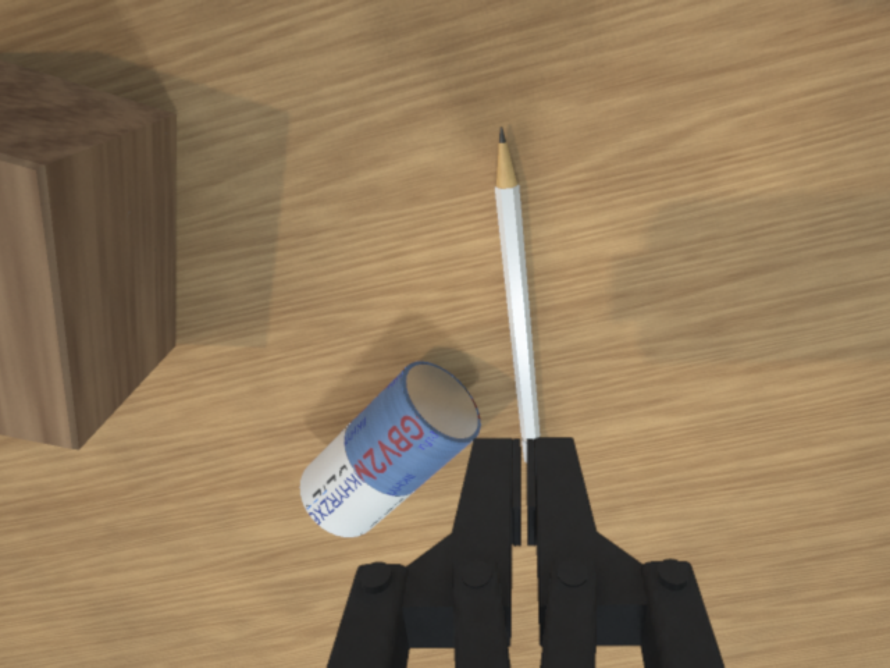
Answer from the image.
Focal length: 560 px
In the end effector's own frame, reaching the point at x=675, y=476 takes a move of sixty-two millimetres to the right, eighty-three millimetres down and eighty-one millimetres forward.
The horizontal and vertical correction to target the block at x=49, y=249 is ninety-nine millimetres to the left and thirty-eight millimetres up.
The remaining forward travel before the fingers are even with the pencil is sixty-nine millimetres.
